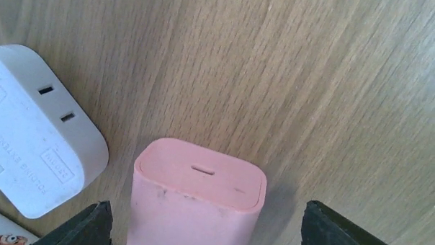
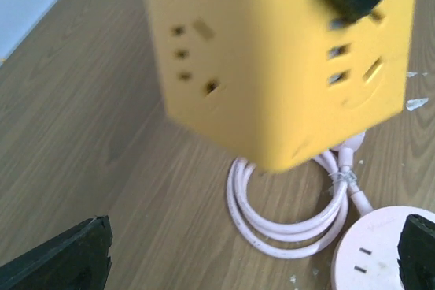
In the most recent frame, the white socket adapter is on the right.
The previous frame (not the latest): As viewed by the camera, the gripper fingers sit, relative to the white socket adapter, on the right.
